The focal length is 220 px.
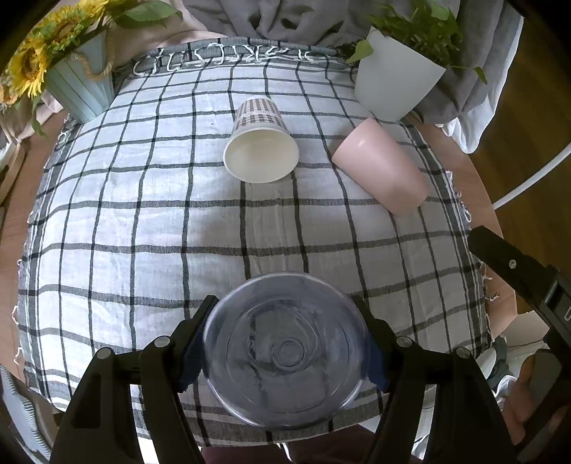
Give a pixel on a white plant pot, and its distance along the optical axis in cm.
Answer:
(396, 86), 24.1 cm

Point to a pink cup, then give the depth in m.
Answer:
[382,168], 0.199 m

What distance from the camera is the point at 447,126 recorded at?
1.115 ft

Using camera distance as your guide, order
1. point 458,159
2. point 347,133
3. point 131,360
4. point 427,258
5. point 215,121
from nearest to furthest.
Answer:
point 131,360
point 427,258
point 215,121
point 347,133
point 458,159

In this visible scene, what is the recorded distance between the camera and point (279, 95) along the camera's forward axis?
0.954ft

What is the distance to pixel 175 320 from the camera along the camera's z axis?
0.17 meters

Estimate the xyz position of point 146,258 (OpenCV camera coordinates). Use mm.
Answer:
(-132, 17, 184)

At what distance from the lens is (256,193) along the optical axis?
0.734ft

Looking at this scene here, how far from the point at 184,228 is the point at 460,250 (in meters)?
0.36

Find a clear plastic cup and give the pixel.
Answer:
(286, 348)

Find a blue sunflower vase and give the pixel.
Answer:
(82, 89)

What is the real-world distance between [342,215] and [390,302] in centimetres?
10.7

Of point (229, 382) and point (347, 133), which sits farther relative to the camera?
point (347, 133)

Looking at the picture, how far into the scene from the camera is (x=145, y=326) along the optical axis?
0.535ft

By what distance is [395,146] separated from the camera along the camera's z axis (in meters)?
0.20

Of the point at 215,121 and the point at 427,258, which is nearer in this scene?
the point at 427,258

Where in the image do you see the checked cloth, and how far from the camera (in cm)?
[143, 214], 19.8 cm

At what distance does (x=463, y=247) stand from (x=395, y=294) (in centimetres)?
16.2

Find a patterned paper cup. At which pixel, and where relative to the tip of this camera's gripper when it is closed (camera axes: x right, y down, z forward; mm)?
[261, 143], offset (-19, -124, 53)

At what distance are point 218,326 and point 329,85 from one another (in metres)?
0.42

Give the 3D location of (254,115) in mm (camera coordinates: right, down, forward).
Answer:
(-26, -121, 184)

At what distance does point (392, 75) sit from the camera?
22.6cm

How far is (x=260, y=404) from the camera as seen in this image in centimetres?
7.0
